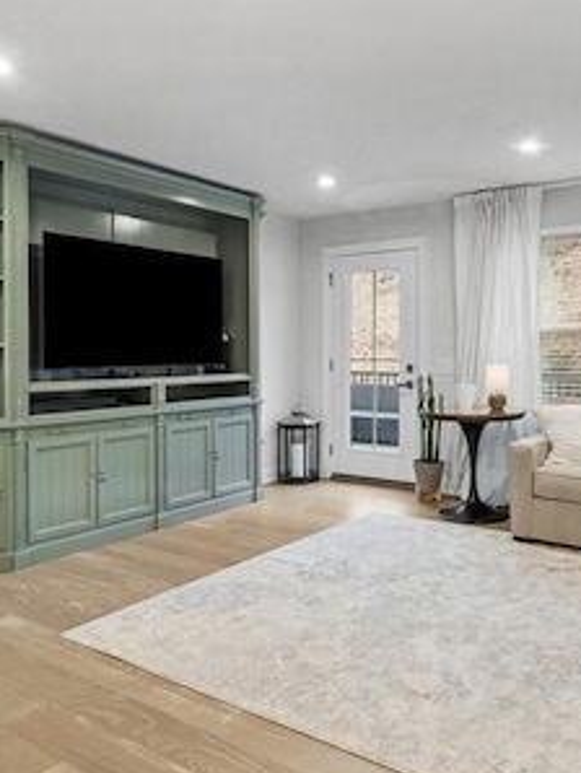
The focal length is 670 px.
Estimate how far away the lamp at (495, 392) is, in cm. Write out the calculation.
Endpoints: (497, 363), (497, 415)
True size ≈ 37.9 cm
Size in pixels = 415 − 363 = 52 px
Depth = focal length × true size / size in pixels = 670 × 37.9 / 52 = 488.3 cm
